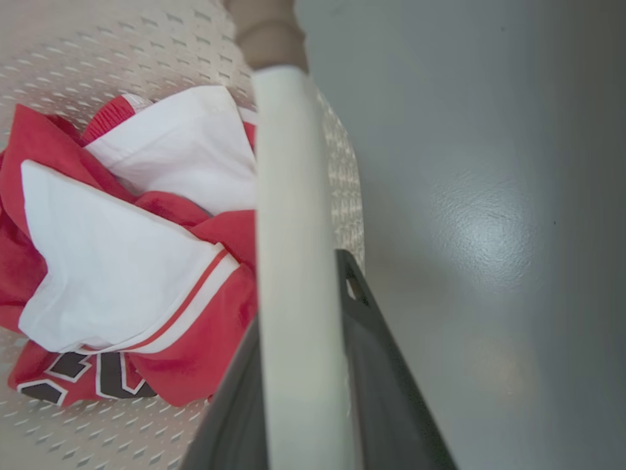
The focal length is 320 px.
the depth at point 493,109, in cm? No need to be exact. 18 cm
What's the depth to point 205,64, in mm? 148 mm
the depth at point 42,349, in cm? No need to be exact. 20 cm
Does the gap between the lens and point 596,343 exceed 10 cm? Yes
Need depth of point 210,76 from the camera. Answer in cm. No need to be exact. 15 cm
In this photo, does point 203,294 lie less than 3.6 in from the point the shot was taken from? No
